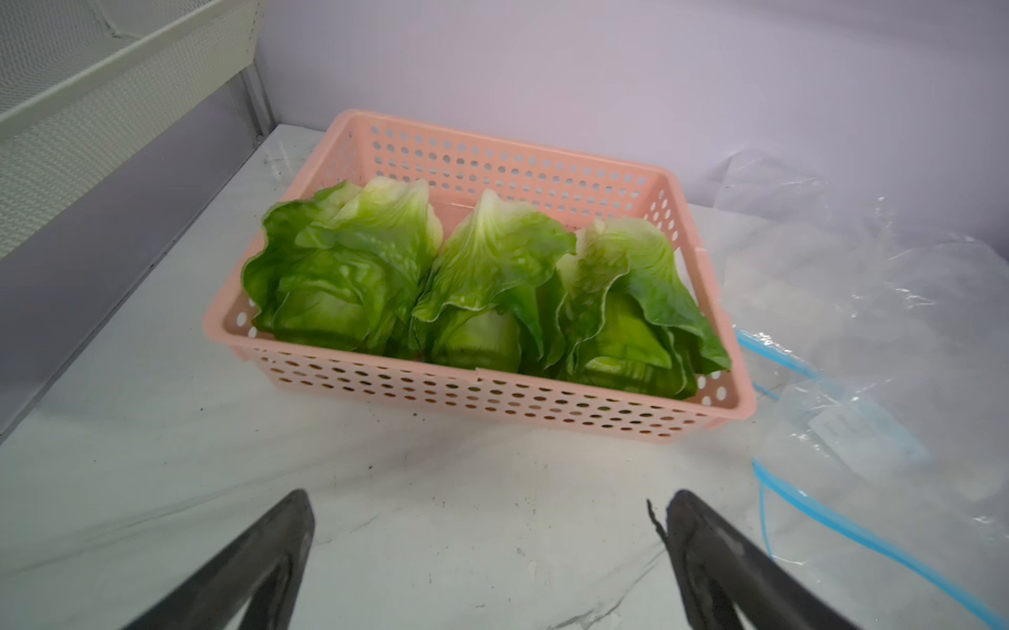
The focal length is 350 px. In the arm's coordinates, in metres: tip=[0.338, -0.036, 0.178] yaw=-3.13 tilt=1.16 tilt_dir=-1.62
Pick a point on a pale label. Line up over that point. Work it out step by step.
Pale label: pixel (843, 431)
Spot straight below the gripper: (462, 574)
Gap right in the picture: about 0.332 m
Gap up in the picture: about 0.099 m
Picture right, in the arm's axes = (cos(yaw), sin(yaw)) = (cos(-3.13), sin(-3.13)) = (-1.000, -0.012)
Picture up, in the arm's axes = (-sin(yaw), cos(yaw)) = (0.012, -1.000)
Move = gap right * picture right + gap up * picture up = 0.332 * (-1.000, -0.012) + 0.099 * (0.012, -1.000) = (-0.331, -0.103) m
Goal = tip + move = (0.338, -0.036) + (-0.331, -0.103) = (0.007, -0.139) m
Length of the move = sqrt((-0.331)^2 + (-0.103)^2) = 0.347 m
Already lined up (within 0.02 m)? 0.347 >= 0.02, so no
